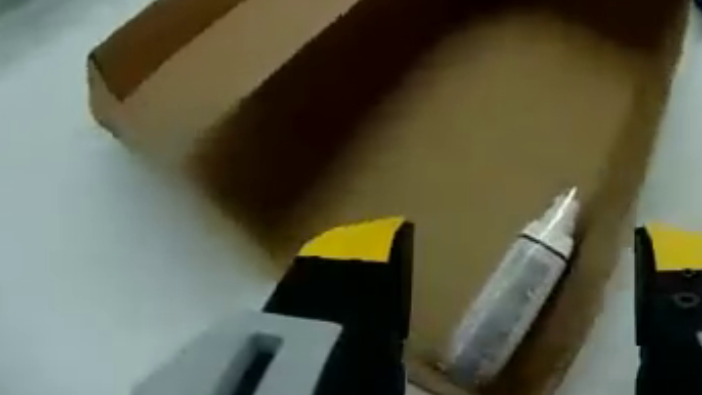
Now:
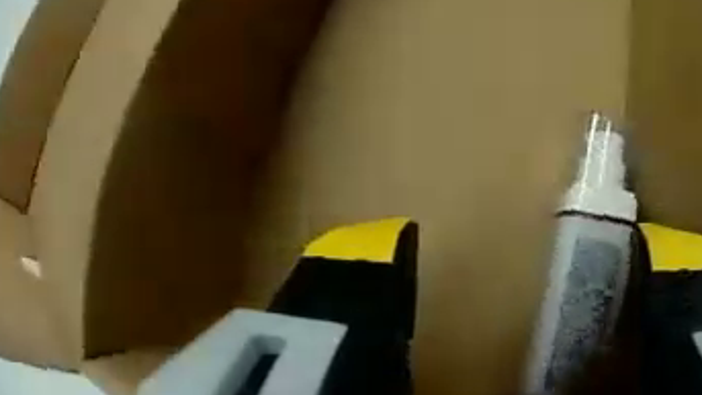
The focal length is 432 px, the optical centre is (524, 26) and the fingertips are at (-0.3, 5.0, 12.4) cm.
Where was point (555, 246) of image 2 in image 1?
[509, 257]
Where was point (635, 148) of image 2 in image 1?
[588, 218]
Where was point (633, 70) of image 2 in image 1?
[604, 172]
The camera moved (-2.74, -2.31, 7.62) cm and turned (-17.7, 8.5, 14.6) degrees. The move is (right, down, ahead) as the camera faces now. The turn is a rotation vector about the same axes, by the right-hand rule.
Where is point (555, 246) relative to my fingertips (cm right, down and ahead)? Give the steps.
Same point in image 1: (509, 257)
Lens distortion: too large to triangulate
Estimated depth ≈ 13.4 cm
Right of the camera ≈ 1.1 cm
Down from the camera ≈ 7.5 cm
Offset = (right, down, depth) - fingertips = (1.1, 7.5, 13.4) - (-0.3, 5.0, 12.4) = (1.4, 2.5, 1.0) cm
Between the fingers? no
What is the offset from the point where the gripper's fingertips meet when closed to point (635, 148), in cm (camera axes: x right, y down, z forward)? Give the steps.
Same point in image 1: (588, 218)
Lens distortion: too large to triangulate
Estimated depth ≈ 16.5 cm
Right of the camera ≈ 4.5 cm
Down from the camera ≈ 4.9 cm
Offset = (right, down, depth) - fingertips = (4.5, 4.9, 16.5) - (-0.3, 5.0, 12.4) = (4.8, -0.1, 4.1) cm
Between the fingers? no
